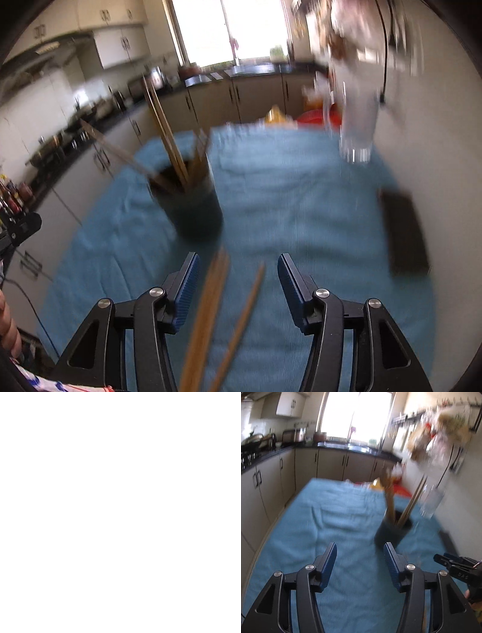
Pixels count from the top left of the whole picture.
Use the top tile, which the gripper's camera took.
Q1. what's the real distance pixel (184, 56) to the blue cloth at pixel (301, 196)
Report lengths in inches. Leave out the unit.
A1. 83.3

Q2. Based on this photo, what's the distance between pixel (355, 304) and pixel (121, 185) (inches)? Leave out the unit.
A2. 20.3

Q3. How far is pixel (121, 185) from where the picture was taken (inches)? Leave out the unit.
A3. 16.4

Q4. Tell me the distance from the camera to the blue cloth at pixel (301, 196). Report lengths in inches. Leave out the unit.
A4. 11.2

